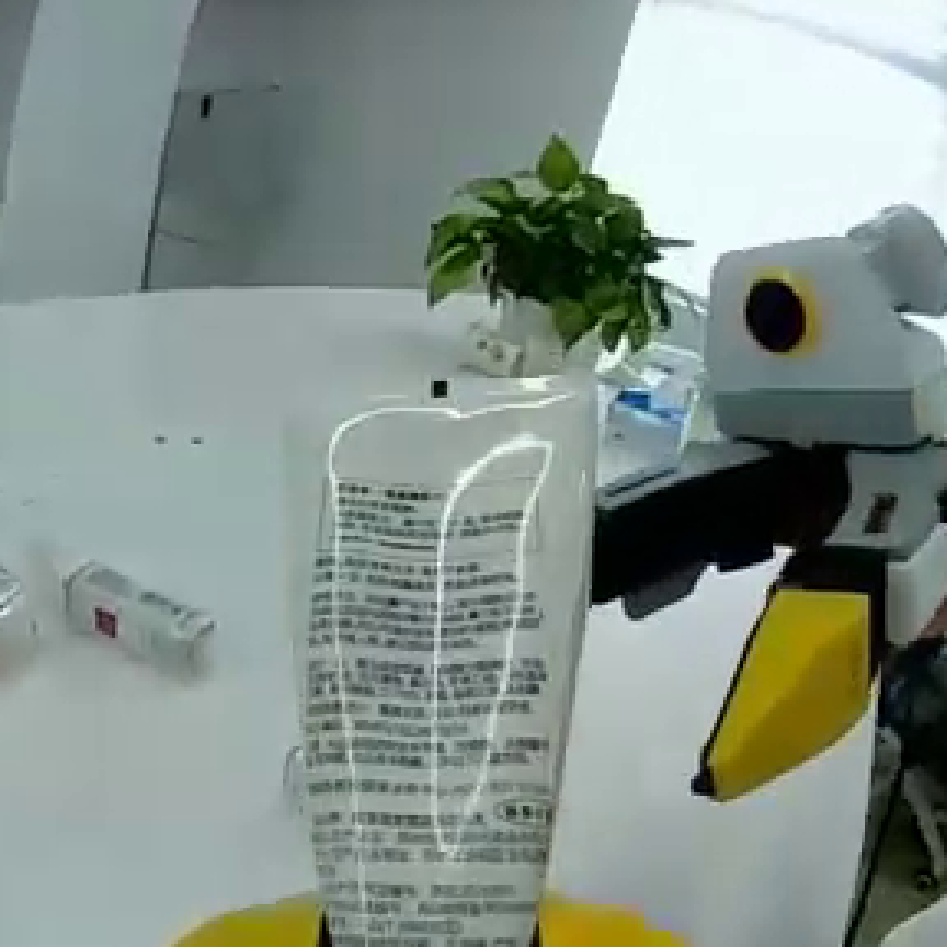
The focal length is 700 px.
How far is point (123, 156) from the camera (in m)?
2.155
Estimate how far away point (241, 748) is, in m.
0.314
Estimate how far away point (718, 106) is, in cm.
177.1
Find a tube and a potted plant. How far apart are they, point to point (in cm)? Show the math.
Tube: at (442, 609), depth: about 10.6 cm
Potted plant: at (560, 248), depth: about 86.4 cm
Difference in the image plane: about 50.1 cm
Depth difference = 86.4 - 10.6 = 75.8 cm
Straight-line distance = sqrt(difference in the image plane^2 + depth difference^2) = sqrt(50.1^2 + 75.8^2) = 90.9 cm
